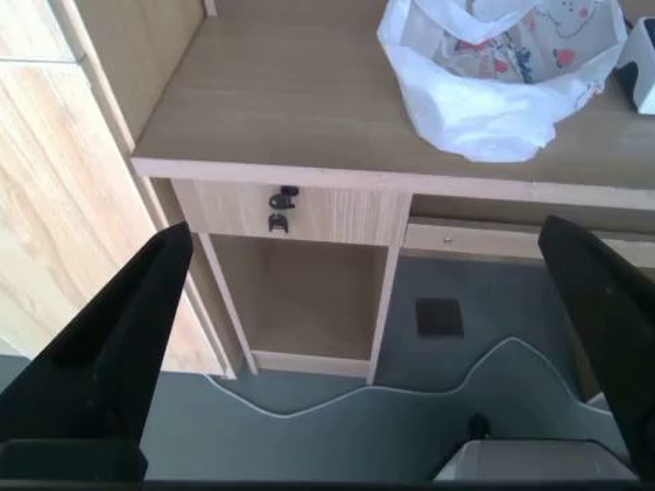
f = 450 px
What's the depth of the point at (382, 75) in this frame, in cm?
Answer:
About 60.9 cm
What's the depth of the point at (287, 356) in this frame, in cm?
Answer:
About 96.9 cm
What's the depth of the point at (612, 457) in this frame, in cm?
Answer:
About 76.5 cm
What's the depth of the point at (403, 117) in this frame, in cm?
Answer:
About 55.3 cm
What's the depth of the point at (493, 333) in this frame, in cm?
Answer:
About 112.0 cm
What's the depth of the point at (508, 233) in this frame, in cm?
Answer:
About 57.6 cm
